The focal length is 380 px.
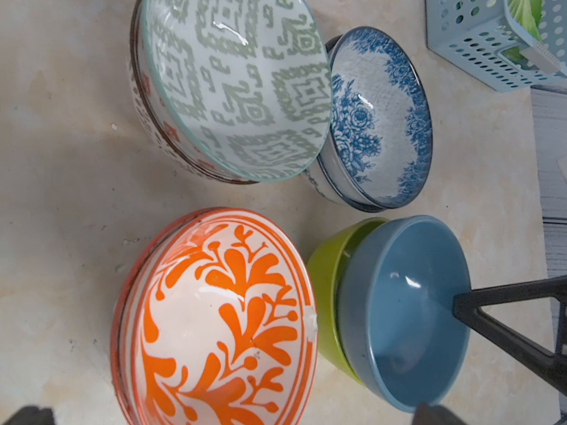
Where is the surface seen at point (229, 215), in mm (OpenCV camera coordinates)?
(-28, 1, 186)

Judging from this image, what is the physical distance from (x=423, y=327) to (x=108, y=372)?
0.222 metres

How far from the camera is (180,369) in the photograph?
0.205m

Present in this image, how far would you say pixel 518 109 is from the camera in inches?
26.04

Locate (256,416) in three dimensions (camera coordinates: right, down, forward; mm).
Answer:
(-16, 99, 204)

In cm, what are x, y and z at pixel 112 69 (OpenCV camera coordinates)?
(-10.1, -7.9, 20.9)

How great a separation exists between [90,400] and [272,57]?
0.211 metres

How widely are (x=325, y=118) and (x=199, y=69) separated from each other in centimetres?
7.9

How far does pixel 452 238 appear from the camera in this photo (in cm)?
28.5

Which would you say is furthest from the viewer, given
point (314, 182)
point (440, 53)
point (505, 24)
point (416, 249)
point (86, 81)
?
point (440, 53)

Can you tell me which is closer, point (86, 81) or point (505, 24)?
point (86, 81)

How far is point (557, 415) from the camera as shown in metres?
0.648

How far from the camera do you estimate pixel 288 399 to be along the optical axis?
21.1cm

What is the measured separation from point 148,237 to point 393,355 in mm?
191

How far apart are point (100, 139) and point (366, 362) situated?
0.638 ft

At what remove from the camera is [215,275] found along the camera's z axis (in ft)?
0.725

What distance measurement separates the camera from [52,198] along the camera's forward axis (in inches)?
7.18

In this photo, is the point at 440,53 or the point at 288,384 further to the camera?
the point at 440,53

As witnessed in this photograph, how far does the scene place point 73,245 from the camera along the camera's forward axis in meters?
0.189

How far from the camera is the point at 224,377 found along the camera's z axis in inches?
8.65

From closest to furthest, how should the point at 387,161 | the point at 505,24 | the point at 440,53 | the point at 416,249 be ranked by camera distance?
the point at 416,249 < the point at 387,161 < the point at 505,24 < the point at 440,53

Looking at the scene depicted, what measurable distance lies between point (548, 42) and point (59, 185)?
0.638m
